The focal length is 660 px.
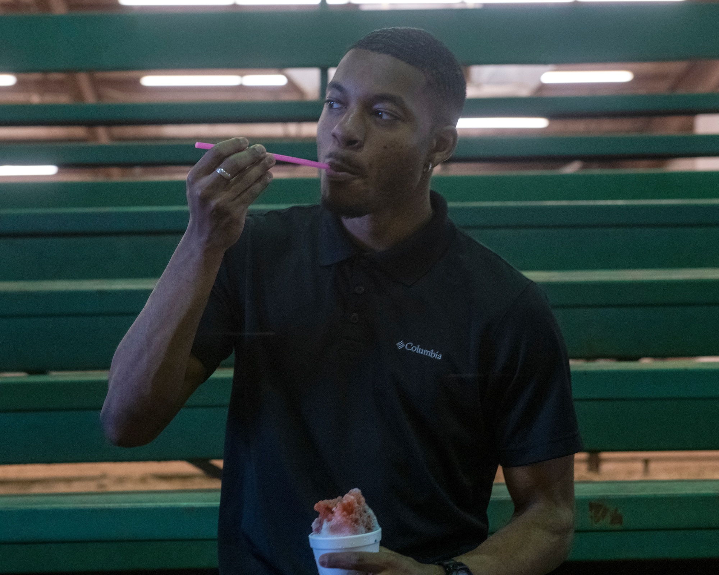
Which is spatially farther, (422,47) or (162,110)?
(162,110)

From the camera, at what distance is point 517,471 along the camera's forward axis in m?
1.09

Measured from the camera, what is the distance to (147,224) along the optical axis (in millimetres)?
2051

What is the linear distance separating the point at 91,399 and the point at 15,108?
3.32 ft

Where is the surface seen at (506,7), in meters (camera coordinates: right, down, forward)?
(0.48, -0.92, 2.19)

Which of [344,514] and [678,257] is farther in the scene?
[678,257]

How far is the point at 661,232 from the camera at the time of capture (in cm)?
211

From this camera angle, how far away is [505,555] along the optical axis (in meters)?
1.00

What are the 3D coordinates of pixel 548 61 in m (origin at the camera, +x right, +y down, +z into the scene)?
(0.62, -0.75, 2.20)

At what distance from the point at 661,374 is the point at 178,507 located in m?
1.39

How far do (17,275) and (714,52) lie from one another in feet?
7.72

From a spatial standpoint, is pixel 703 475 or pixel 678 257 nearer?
pixel 678 257

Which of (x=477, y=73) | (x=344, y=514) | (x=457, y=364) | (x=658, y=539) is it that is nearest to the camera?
(x=344, y=514)

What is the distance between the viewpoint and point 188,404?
1.85 metres

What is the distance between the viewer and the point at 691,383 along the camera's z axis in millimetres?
1902

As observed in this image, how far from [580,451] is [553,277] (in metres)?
0.96

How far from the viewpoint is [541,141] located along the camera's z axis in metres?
2.22

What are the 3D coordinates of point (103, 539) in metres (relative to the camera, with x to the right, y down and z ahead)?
(-0.68, 0.67, 1.75)

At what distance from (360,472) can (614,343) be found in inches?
48.0

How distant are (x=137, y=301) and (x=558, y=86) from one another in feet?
25.3

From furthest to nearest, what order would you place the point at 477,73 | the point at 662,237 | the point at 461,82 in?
the point at 477,73 > the point at 662,237 > the point at 461,82

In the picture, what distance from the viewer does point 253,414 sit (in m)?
1.07

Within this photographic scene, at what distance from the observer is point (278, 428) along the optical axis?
104 cm
